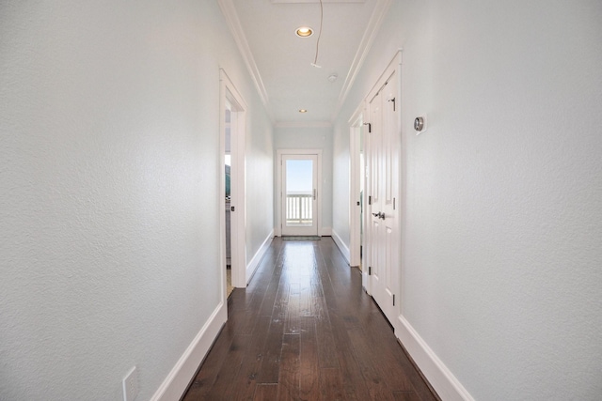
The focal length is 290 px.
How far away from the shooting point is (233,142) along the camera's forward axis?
3.36 metres

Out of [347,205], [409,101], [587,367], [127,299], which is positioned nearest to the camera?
[587,367]

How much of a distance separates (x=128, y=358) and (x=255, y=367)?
926 millimetres

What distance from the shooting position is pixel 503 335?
1.09 m

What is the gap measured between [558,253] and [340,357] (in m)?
1.49

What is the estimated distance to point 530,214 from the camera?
37.7 inches

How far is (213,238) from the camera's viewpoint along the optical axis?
227 cm

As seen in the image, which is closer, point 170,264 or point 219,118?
point 170,264

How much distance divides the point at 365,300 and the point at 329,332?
82 centimetres

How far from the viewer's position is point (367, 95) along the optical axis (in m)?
3.18

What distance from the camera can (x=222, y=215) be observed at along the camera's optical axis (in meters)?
2.46

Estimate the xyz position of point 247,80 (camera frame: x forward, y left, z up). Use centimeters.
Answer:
(370, 67, 152)

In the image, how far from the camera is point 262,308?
2748 mm

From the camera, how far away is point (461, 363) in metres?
1.38

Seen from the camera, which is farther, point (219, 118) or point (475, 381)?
point (219, 118)

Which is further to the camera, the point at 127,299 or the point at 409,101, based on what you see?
the point at 409,101

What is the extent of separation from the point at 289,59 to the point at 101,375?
3.48 metres

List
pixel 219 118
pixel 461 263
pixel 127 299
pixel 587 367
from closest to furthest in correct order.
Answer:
pixel 587 367, pixel 127 299, pixel 461 263, pixel 219 118

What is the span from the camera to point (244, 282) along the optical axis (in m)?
3.33

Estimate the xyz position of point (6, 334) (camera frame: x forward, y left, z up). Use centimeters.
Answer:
(66, 67, -31)

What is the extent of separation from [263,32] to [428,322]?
2905mm

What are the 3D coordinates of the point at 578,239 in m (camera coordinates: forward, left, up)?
(0.80, -0.76, -0.11)

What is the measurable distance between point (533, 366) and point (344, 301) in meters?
2.05
